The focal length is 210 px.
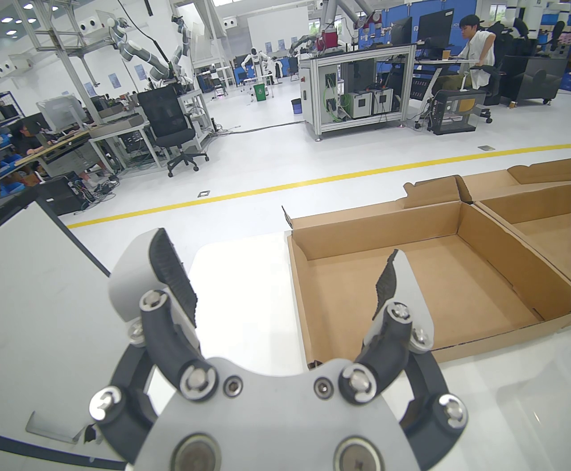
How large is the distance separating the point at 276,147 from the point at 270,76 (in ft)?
13.46

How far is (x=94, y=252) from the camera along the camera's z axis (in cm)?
190.5

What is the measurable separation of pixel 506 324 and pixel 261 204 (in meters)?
1.86

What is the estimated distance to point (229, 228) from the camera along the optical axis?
1.82 meters

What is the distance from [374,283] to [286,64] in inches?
280.19

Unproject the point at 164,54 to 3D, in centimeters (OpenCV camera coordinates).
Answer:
(-177.9, -288.4, 314.3)

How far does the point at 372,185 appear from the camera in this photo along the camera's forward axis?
1924 mm

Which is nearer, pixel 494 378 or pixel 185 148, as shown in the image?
pixel 494 378

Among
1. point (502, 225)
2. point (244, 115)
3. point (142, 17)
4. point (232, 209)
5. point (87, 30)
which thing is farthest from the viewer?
point (244, 115)

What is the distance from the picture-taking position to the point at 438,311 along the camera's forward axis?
28.9cm

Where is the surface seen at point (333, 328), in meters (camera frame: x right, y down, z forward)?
(0.079, 0.128, 0.300)

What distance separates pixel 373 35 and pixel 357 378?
394.6 cm

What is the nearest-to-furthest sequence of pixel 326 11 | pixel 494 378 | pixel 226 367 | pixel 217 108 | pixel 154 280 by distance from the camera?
pixel 226 367 → pixel 154 280 → pixel 494 378 → pixel 326 11 → pixel 217 108

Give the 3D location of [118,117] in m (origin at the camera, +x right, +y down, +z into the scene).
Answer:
(-2.497, -1.884, 3.182)

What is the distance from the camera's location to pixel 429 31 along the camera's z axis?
219.9cm

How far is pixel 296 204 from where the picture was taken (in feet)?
6.28

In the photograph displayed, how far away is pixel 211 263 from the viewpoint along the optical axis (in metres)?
0.46

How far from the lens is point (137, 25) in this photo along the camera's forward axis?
124.95 inches

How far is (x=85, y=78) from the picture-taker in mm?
3372

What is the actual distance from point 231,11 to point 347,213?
727.2 cm

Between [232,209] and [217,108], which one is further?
[217,108]

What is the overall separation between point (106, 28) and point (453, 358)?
5020 mm
